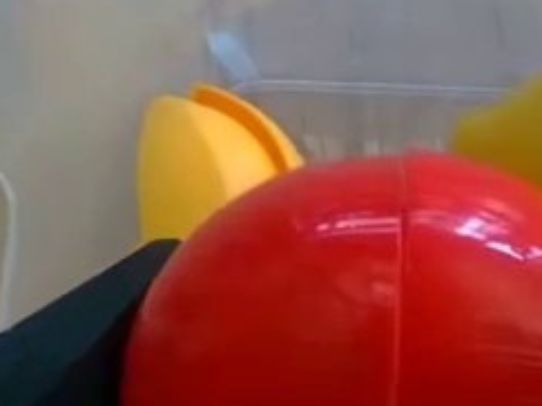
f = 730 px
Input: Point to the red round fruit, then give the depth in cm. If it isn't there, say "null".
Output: (398,300), 6.7 cm
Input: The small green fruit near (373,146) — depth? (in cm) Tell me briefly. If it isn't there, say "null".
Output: null
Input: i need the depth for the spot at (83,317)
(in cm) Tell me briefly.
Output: The spot at (83,317) sits 8.0 cm from the camera.
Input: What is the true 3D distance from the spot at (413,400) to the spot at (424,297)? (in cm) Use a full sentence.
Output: The segment joining the spot at (413,400) and the spot at (424,297) has a length of 0.9 cm.
